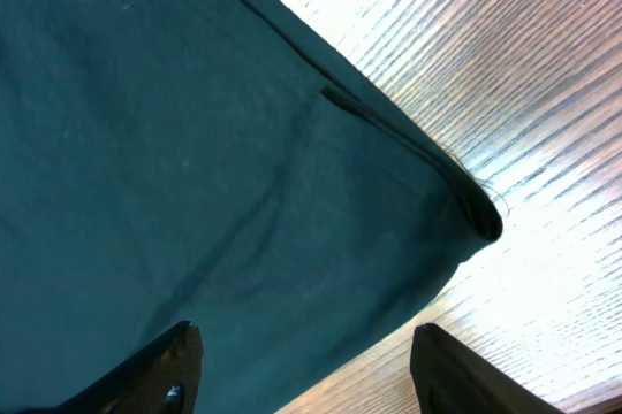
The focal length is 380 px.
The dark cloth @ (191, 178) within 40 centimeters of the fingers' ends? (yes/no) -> yes
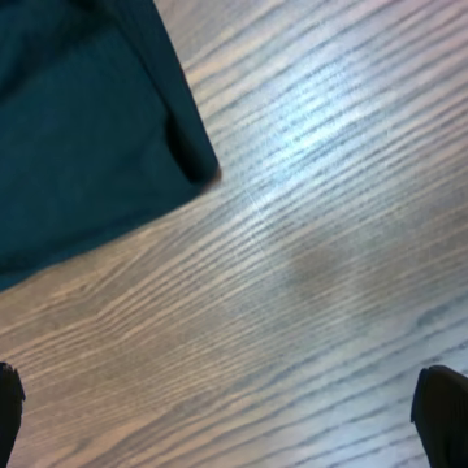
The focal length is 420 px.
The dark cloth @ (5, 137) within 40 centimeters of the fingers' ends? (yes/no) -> yes
